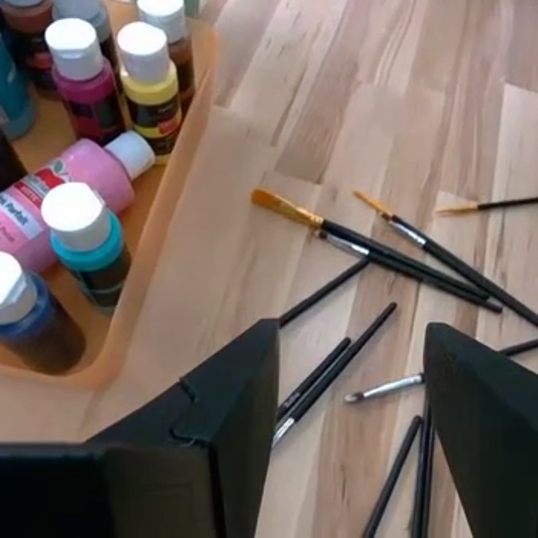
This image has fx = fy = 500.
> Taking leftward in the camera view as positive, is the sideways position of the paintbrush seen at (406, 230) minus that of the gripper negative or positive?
Negative
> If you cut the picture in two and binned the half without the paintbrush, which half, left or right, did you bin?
Left
